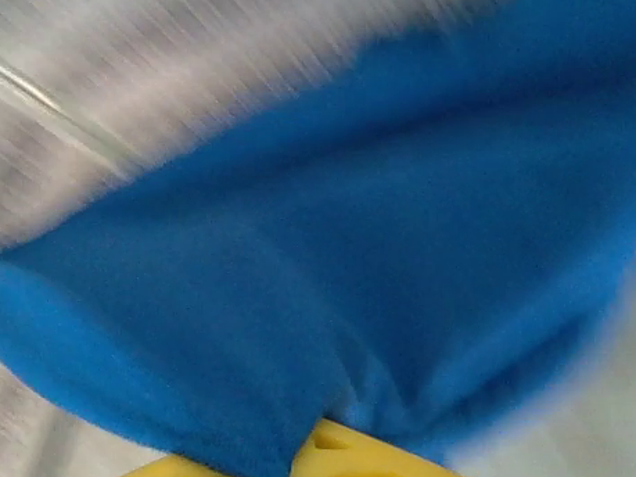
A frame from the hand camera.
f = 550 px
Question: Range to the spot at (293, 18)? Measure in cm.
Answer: That's 60.2 cm.

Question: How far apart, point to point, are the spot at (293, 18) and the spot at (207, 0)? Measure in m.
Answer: Best guess: 0.098 m.

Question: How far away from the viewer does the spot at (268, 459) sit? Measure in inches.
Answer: I'd estimate 2.9 in.

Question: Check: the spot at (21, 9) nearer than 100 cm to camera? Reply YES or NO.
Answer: YES

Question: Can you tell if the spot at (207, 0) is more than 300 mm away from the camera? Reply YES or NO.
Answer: YES

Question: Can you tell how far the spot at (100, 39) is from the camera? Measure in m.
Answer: Estimated at 0.685 m.

